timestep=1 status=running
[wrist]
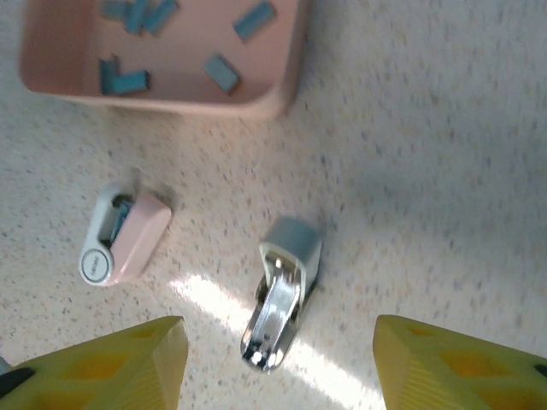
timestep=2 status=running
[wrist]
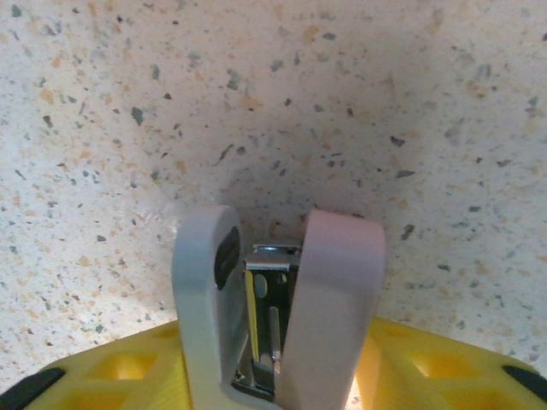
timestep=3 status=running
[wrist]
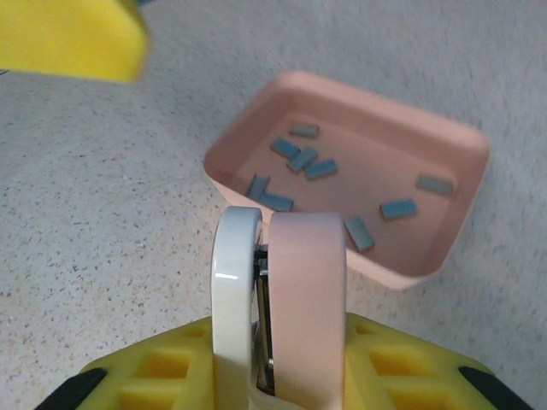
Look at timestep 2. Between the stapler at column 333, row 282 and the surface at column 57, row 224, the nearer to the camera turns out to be the stapler at column 333, row 282.
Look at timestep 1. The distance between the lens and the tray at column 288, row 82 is 172 mm.
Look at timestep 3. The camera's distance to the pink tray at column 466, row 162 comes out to 251 mm.
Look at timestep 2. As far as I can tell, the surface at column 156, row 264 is 99 mm from the camera.
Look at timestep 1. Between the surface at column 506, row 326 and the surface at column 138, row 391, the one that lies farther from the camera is the surface at column 506, row 326.
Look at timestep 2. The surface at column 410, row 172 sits 75 mm from the camera.
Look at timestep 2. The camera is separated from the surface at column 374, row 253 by 65 mm.
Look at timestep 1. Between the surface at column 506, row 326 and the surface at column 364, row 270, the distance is 73 mm.
